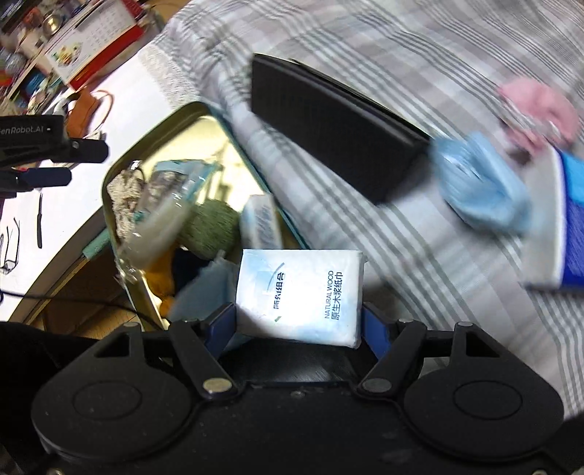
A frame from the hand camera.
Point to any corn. No corn in view.
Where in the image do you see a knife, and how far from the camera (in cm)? Can't see any knife.
